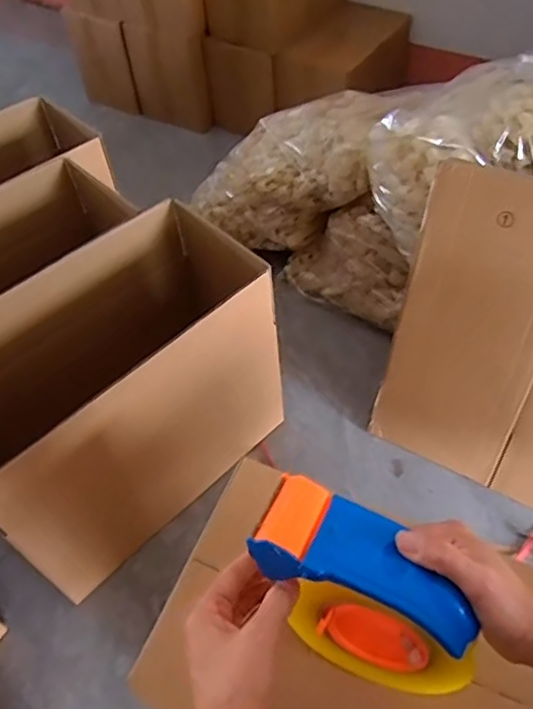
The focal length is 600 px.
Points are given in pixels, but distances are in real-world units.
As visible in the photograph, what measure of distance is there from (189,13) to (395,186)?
86.9cm

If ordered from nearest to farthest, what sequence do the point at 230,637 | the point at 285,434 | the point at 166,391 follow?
the point at 230,637 → the point at 166,391 → the point at 285,434

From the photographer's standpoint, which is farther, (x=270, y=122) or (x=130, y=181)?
(x=130, y=181)

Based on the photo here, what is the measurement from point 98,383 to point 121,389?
316 millimetres

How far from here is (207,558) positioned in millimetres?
530

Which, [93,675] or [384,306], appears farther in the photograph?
[384,306]

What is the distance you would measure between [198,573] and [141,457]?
0.269 metres

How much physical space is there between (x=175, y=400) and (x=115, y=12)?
1.180 m

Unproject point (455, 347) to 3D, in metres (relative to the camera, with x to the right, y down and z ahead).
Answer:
(0.275, -0.011, 0.864)

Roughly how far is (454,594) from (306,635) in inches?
5.14

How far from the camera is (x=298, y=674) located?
1.500 feet

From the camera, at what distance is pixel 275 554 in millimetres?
387

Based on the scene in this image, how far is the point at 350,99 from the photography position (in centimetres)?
101.6

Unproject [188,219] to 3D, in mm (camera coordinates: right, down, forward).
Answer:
(-109, -190, 831)

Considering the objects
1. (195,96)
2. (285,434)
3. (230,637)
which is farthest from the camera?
(195,96)

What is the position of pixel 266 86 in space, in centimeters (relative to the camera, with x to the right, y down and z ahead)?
(0.1, -66.2, 144.1)

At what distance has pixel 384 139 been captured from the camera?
2.561 ft

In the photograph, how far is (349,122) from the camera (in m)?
0.924

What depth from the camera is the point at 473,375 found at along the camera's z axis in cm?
86.7

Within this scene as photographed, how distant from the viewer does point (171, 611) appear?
0.508 metres

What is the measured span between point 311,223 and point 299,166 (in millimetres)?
118

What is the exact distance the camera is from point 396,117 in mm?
739

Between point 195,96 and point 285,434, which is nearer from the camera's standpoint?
point 285,434
